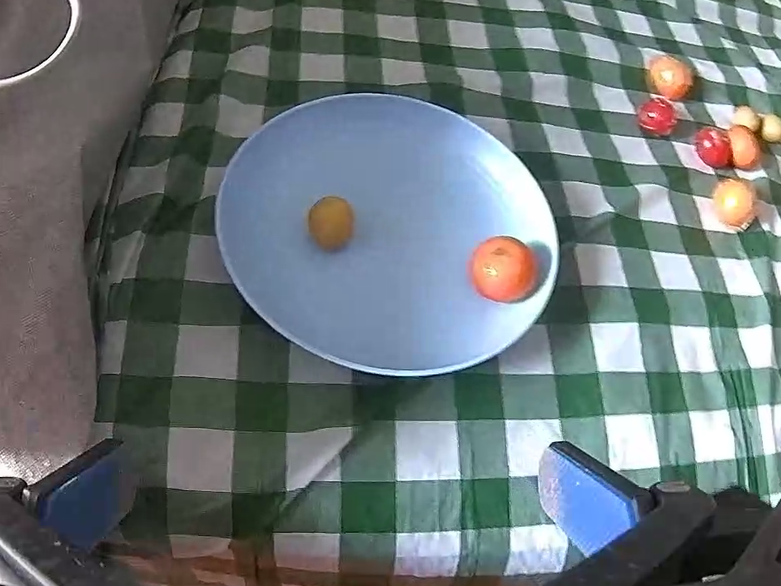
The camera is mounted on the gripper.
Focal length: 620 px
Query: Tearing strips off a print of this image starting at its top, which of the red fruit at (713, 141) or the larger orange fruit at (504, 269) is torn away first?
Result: The red fruit.
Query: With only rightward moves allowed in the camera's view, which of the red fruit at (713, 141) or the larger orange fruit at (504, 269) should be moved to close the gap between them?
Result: The larger orange fruit.
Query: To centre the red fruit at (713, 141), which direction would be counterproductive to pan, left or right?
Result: Left.
